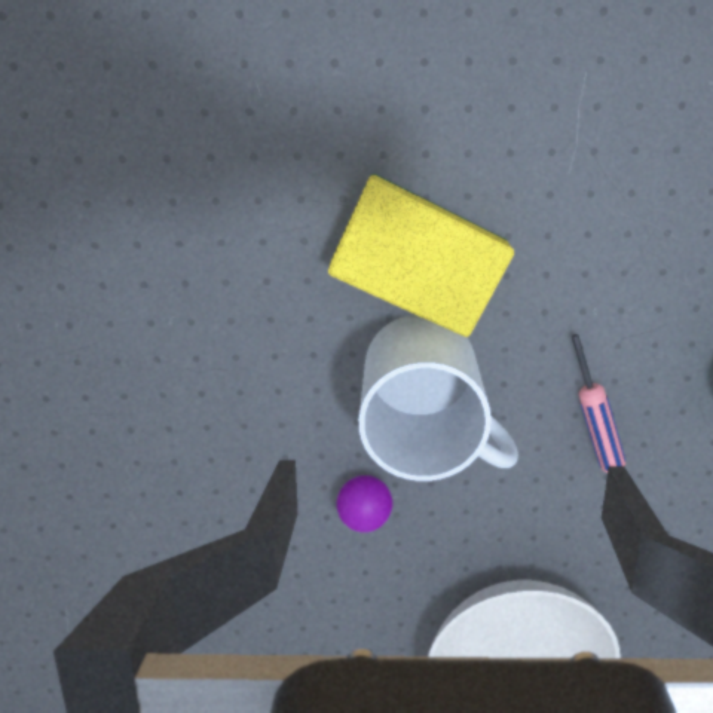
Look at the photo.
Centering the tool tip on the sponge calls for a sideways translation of 0.3 inches to the left.
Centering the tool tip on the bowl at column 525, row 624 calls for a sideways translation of 2.9 inches to the right.
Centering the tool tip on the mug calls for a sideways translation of 0.2 inches to the left.
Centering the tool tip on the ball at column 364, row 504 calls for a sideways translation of 1.9 inches to the left.
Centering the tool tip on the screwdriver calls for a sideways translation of 4.5 inches to the right.
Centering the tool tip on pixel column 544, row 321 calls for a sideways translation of 3.0 inches to the right.
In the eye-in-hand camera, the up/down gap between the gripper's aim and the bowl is 12.4 inches down.
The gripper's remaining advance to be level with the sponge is 10.5 inches.
